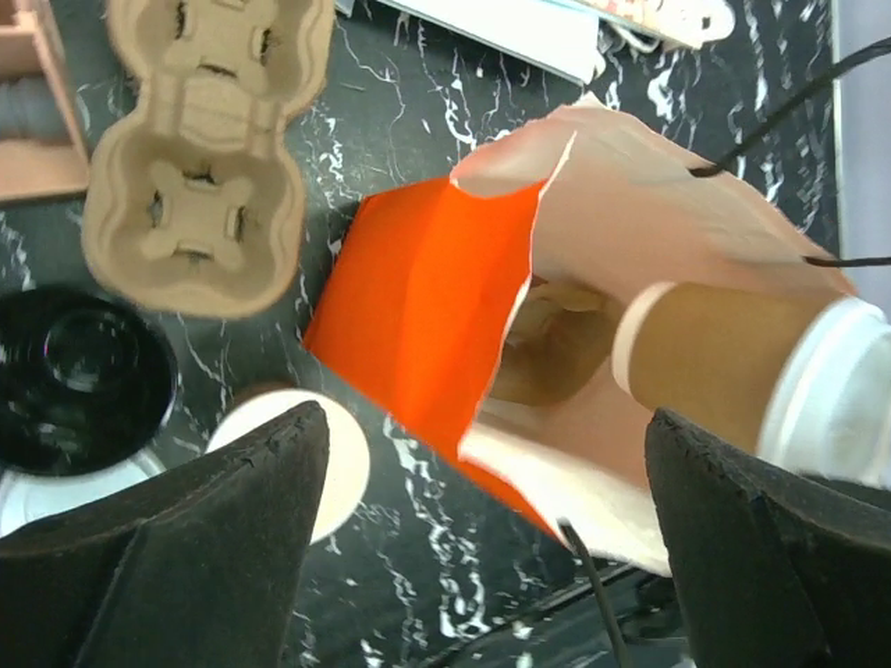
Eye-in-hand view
Which side of the cup, right or left from the camera's view, is nearer to the black lid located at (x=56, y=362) for a hand to reach in?
Answer: left
After a horizontal mirror of the image, is the black lid found to the left or right of the cup?
Answer: right
Someone says the cup is farther from the camera than the black lid. Are they right?
Answer: no
